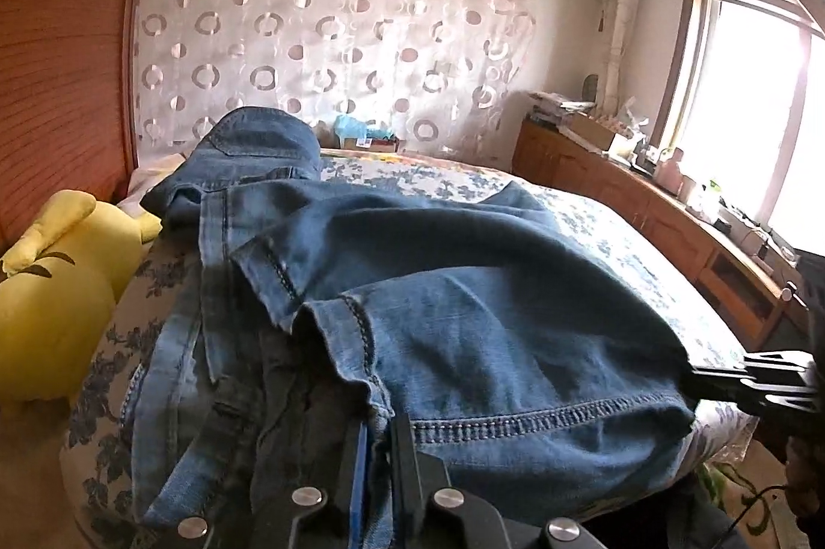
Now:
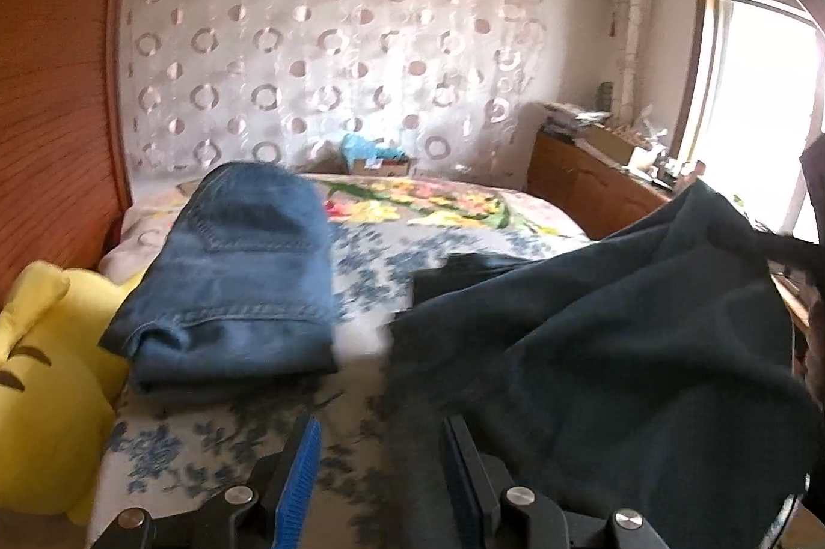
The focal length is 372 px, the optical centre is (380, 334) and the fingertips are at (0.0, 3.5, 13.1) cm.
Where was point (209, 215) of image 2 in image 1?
[227, 138]
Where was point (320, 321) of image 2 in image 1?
[315, 199]
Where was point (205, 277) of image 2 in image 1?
[226, 165]
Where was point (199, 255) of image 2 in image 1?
[220, 157]
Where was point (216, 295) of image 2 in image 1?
[233, 174]
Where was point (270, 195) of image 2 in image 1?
[275, 127]
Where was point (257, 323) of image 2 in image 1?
[265, 192]
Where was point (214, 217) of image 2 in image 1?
[230, 139]
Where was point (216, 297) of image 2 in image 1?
[234, 174]
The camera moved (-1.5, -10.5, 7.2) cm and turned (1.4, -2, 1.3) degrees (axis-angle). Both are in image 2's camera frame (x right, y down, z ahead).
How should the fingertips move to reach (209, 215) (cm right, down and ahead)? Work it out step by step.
In image 1: (227, 138)
Lens distortion: too large to triangulate
Depth ≈ 29.4 cm
Right of the camera ≈ -15.2 cm
Down from the camera ≈ -10.6 cm
From the fingertips = (right, down, depth) − fingertips = (-15.2, -10.6, 29.4) − (0.0, 3.5, 13.1) = (-15.2, -14.1, 16.3) cm
If I closed now, would that point be between the fingertips? no
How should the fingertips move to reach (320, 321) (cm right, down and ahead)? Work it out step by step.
In image 1: (315, 199)
Lens distortion: too large to triangulate
Depth ≈ 23.9 cm
Right of the camera = (x − centre x) × depth ÷ focal length = (320 − 380) × 23.9 ÷ 372 = -3.9 cm
Down from the camera = (y − centre y) × depth ÷ focal length = (321 − 334) × 23.9 ÷ 372 = -0.8 cm
From the fingertips = (right, down, depth) − fingertips = (-3.9, -0.8, 23.9) − (0.0, 3.5, 13.1) = (-3.9, -4.3, 10.8) cm
If I closed now, would that point be between the fingertips? no
